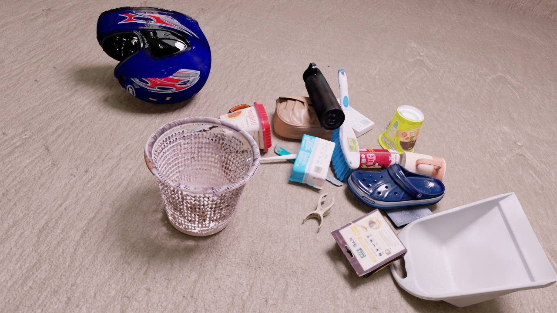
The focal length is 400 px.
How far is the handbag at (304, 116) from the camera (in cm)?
118.4
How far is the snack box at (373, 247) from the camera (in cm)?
86.9
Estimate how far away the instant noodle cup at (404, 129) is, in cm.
119.0
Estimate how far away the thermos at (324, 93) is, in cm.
112.0
